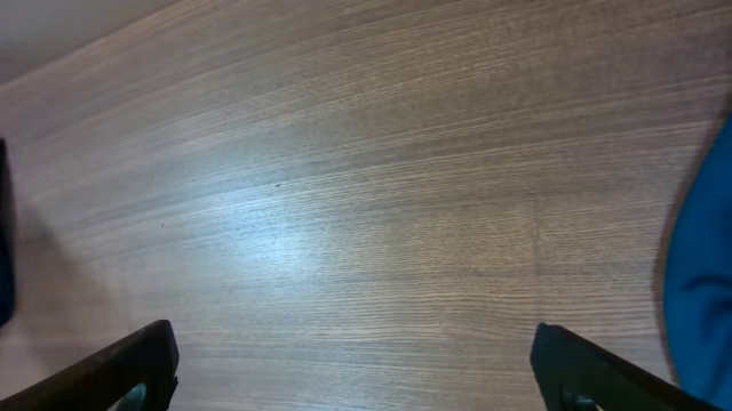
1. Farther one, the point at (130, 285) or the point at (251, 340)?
the point at (130, 285)
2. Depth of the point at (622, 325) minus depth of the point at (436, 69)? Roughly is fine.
-2 inches
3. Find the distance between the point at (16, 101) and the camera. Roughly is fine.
21 inches
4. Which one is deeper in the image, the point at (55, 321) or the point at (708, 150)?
the point at (55, 321)
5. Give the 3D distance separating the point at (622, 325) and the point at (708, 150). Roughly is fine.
5 inches
